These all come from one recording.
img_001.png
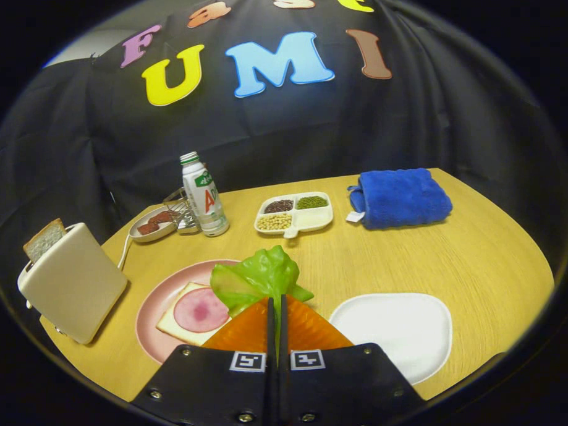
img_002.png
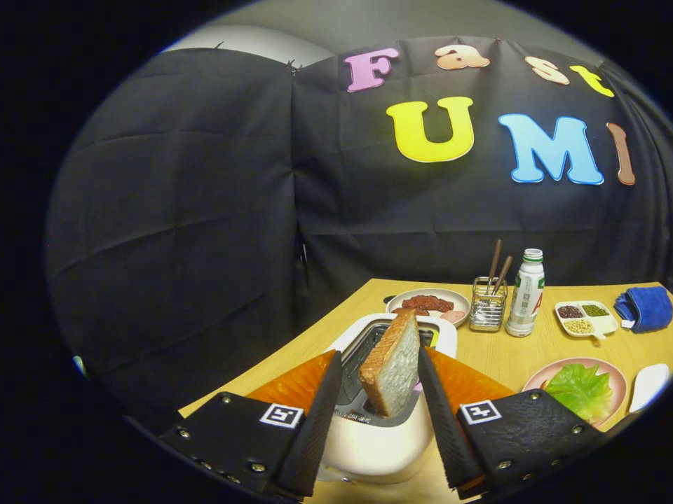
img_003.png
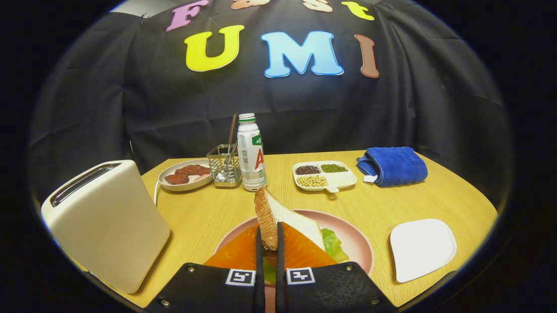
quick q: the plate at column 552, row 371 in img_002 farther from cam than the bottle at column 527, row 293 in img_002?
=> No
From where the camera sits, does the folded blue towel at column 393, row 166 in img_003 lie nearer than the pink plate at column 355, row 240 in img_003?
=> No
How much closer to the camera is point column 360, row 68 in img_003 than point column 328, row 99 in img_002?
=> 16.6 centimetres
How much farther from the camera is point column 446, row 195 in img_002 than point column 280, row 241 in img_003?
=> 58.8 centimetres
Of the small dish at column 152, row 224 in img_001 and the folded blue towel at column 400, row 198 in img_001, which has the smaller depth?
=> The folded blue towel
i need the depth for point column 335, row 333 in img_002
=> 51.0 centimetres
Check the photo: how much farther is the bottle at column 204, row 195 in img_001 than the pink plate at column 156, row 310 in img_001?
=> 17.5 centimetres
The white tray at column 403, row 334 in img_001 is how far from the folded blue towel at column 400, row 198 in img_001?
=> 27.1 centimetres
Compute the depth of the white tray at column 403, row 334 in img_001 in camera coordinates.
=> 15.1 centimetres
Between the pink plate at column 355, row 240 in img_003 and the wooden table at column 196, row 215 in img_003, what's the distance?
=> 32.1 centimetres
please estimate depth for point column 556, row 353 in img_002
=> 23.3 centimetres
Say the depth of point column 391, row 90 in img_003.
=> 71.4 centimetres
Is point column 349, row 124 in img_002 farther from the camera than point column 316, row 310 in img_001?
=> Yes
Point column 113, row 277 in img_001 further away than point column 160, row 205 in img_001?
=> No
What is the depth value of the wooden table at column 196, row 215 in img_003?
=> 31.4 centimetres
